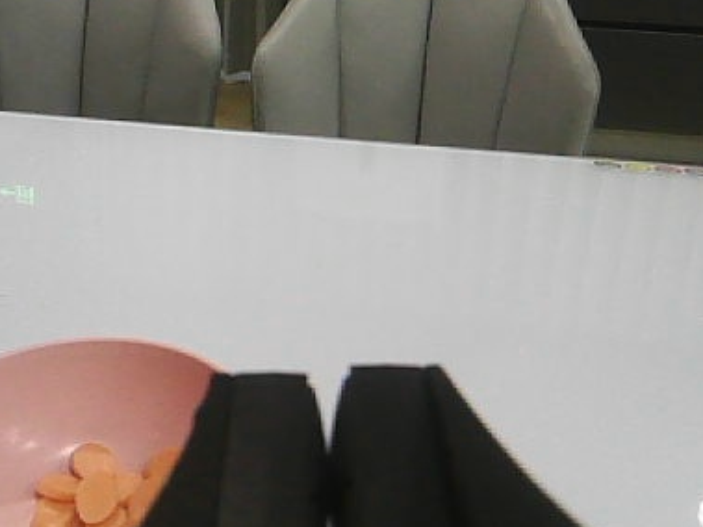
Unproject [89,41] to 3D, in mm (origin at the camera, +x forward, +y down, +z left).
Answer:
(1392, -346, 409)

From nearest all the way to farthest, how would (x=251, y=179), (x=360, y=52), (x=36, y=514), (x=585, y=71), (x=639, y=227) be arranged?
(x=36, y=514), (x=639, y=227), (x=251, y=179), (x=585, y=71), (x=360, y=52)

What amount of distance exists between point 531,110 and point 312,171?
0.535 metres

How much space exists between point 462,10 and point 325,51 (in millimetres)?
208

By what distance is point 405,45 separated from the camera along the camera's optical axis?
4.366 feet

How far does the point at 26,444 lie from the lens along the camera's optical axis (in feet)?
1.342

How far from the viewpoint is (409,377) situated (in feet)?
0.372

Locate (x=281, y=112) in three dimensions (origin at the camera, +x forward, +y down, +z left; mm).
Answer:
(1266, -212, 99)

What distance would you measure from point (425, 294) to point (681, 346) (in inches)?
6.26

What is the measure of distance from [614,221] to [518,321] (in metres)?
0.216

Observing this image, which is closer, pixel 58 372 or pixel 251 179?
pixel 58 372

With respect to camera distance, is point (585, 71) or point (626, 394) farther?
point (585, 71)

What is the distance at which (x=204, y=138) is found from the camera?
0.899 m

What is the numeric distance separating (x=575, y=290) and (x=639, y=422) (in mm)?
153

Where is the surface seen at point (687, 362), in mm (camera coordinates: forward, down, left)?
(561, 58, -198)

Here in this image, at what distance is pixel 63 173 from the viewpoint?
782 millimetres

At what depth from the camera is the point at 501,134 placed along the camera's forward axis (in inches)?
51.29

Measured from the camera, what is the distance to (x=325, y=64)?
4.256ft

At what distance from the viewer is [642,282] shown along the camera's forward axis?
658 mm

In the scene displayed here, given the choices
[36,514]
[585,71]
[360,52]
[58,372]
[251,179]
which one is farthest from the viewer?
[360,52]

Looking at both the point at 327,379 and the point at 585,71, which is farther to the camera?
the point at 585,71

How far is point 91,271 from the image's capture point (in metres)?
0.614

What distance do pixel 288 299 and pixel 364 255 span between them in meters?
0.093
